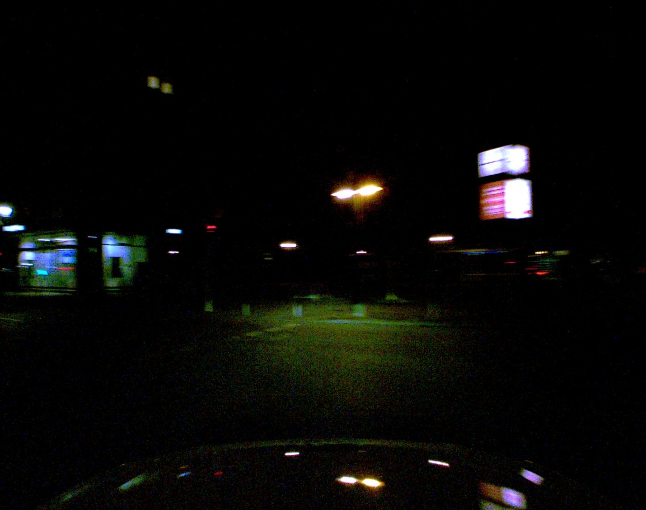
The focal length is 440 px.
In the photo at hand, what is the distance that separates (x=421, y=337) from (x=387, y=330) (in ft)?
3.82

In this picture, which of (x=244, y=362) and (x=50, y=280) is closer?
(x=244, y=362)

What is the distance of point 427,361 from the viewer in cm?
690

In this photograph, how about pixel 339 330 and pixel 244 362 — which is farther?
pixel 339 330

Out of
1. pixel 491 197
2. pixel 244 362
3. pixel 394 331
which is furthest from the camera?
pixel 491 197

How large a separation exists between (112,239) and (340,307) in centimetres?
1848

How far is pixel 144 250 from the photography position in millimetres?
26879

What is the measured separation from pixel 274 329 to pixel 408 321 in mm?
3285

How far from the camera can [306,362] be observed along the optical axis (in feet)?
22.3

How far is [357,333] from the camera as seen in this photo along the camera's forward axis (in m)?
9.62

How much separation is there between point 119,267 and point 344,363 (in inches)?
893

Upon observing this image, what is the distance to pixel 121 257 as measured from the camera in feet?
84.8

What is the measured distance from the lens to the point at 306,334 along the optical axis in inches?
373

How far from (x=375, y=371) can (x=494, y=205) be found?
10.0m

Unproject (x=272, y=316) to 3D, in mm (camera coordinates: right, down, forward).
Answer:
(-1454, 1738, 12417)

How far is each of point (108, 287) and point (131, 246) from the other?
289cm

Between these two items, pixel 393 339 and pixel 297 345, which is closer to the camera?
pixel 297 345

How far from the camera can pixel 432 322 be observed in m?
10.6

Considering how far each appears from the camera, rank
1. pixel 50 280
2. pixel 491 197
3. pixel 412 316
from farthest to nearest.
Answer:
pixel 50 280 > pixel 491 197 > pixel 412 316

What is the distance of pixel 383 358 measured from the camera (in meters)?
7.21

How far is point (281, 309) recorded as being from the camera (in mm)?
13942

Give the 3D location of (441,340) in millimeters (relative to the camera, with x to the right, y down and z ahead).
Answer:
(2346, 1687, 8650)

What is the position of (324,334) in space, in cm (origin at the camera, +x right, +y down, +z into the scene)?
(3, 172, 957)
